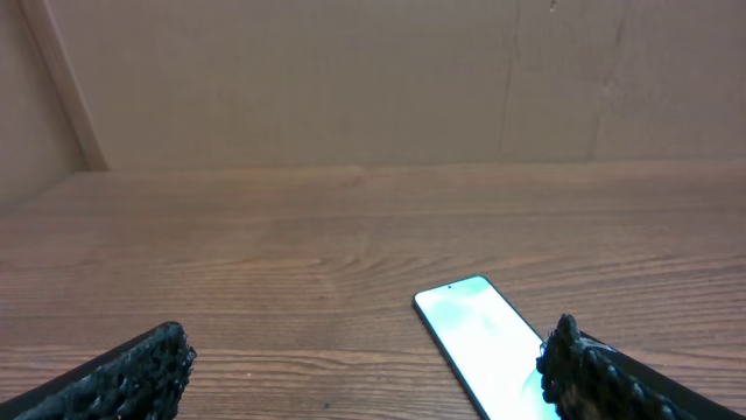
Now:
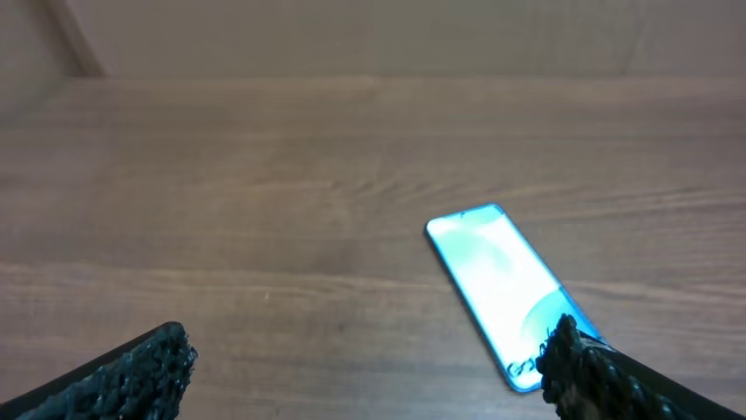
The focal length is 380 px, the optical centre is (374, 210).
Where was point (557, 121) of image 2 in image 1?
[535, 200]
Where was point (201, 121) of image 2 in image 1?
[194, 207]
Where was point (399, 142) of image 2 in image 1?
[385, 222]
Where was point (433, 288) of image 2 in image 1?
[423, 361]
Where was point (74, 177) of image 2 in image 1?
[60, 260]
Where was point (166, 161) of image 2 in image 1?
[156, 243]
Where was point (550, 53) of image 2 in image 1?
[522, 141]
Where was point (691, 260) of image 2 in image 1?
[683, 324]
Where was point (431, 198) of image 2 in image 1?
[418, 272]
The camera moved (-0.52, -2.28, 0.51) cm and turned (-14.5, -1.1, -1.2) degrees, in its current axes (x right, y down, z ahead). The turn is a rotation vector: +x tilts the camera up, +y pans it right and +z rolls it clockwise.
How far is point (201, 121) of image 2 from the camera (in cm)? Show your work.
Match in image 1: (194, 207)
Lens distortion: small
With the camera's turn undone = (194, 207) rotated by (14.5, 1.1, 1.2) degrees = (198, 105)
Parallax in y = 105 − 121 = -16 px
Pixels from centre = 105 − 210 = -105 px
Depth = (focal length × move down − pixels from centre × move ahead) ÷ parallax = (380 × (-2.28) − (-105) × 0.51) ÷ (-16) = (-866.4 − (-53.55)) ÷ (-16) = -812.85 ÷ (-16) = 50.8 cm
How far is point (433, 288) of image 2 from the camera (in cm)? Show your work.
Match in image 1: (423, 361)
Lens distortion: small
With the camera's turn undone = (423, 361) rotated by (14.5, 1.1, 1.2) degrees = (425, 259)
Parallax in y = 259 − 288 = -29 px
Pixels from centre = 259 − 210 = 49 px
Depth = (focal length × move down − pixels from centre × move ahead) ÷ parallax = (380 × (-2.28) − 49 × 0.51) ÷ (-29) = (-866.4 − 24.99) ÷ (-29) = -891.39 ÷ (-29) = 30.7 cm
